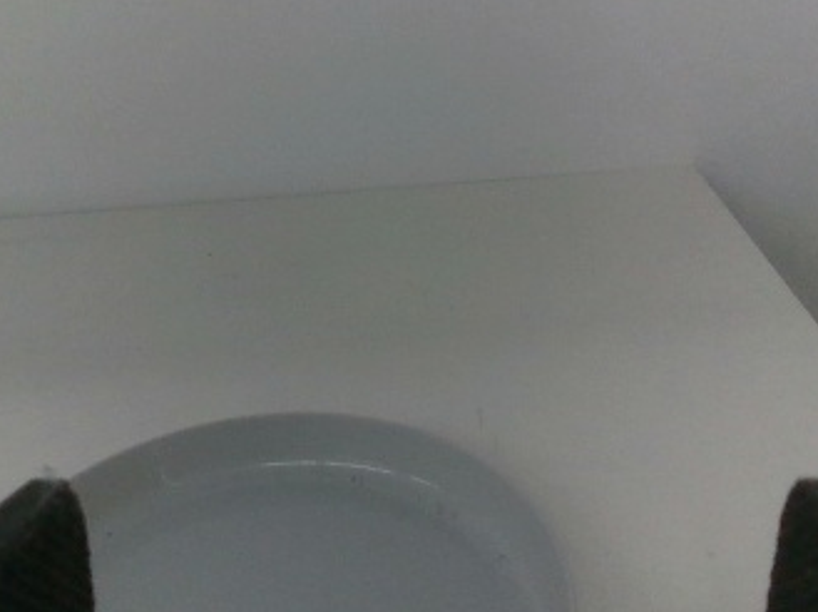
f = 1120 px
[INFO] the grey bowl located at [297, 541] left/right of gripper: left
[INFO] fingertip plane to the grey bowl located at [297, 541]: 224 millimetres
